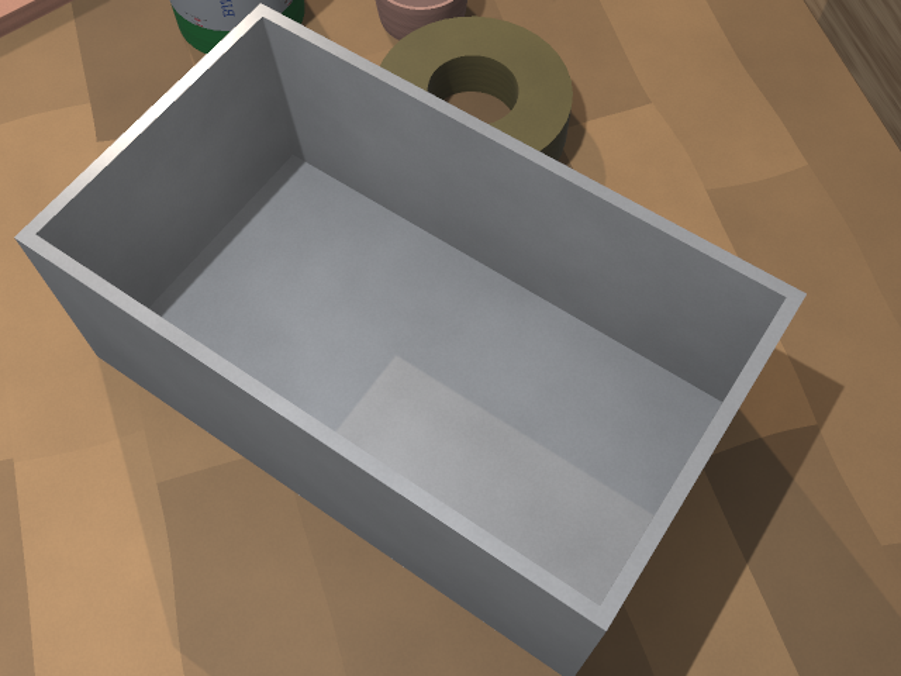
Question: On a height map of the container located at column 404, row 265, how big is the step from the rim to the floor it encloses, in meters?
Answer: around 0.066 meters

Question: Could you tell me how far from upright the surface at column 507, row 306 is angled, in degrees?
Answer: around 90 deg

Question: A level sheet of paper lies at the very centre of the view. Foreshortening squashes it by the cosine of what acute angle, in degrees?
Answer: around 27 deg

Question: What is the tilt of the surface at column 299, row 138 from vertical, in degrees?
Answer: around 0 deg

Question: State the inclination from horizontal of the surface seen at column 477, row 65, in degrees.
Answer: around 90 deg

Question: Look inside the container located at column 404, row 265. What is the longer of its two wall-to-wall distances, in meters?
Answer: around 0.170 meters

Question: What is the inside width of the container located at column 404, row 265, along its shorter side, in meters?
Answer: around 0.093 meters

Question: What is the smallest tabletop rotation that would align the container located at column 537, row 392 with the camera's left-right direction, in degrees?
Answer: around 34 deg

